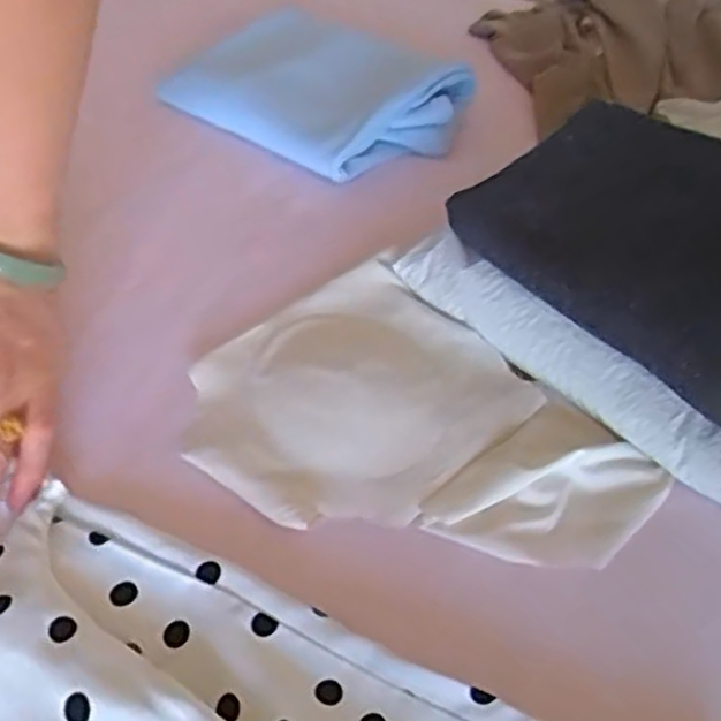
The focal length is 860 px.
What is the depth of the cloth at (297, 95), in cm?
67.0
